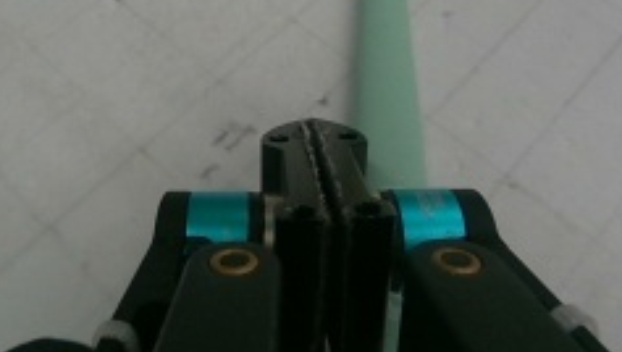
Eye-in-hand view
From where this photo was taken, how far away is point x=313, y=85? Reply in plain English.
It's 12.6 cm away.
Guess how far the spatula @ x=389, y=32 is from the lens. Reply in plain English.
Approximately 13.3 cm.
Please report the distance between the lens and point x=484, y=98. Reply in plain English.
Maybe 12.7 cm.
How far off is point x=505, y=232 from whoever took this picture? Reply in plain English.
11.5 cm or so.
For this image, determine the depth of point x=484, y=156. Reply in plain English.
Point x=484, y=156 sits about 12.2 cm away.
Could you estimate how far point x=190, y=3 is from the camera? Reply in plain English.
Its depth is about 13.4 cm.
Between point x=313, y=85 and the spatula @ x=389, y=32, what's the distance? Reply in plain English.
Straight line: 2.3 cm.
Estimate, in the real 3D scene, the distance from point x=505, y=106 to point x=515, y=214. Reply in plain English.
Around 2.5 cm.
